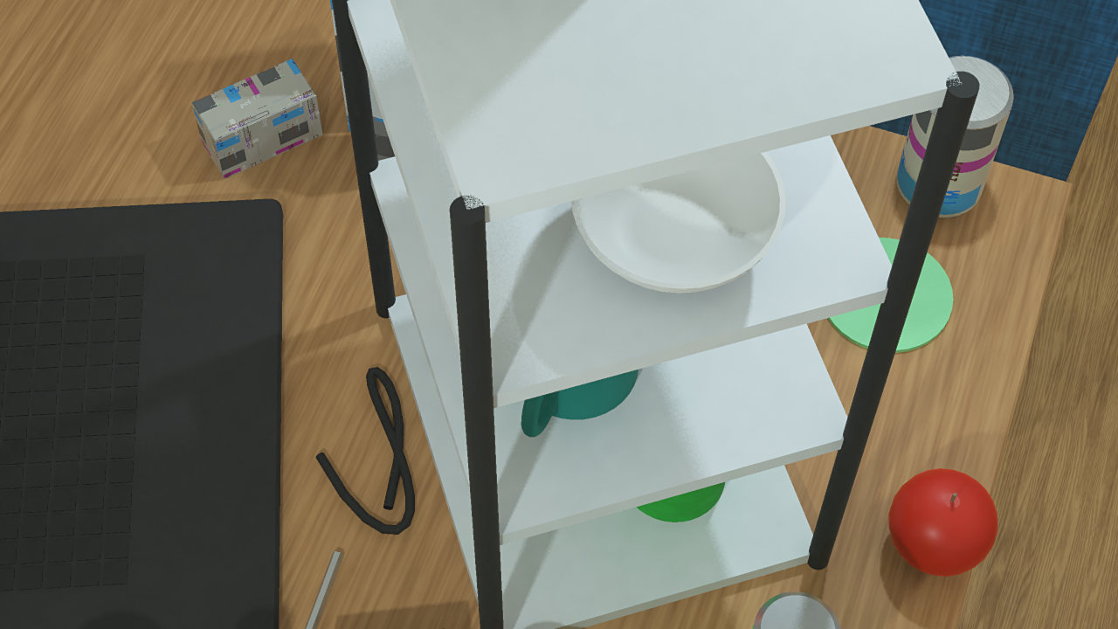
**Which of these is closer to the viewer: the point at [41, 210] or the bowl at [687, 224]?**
the bowl at [687, 224]

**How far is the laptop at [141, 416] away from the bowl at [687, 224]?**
0.51 m

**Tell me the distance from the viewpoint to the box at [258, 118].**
1.45 m

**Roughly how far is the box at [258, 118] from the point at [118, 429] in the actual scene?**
0.26 m

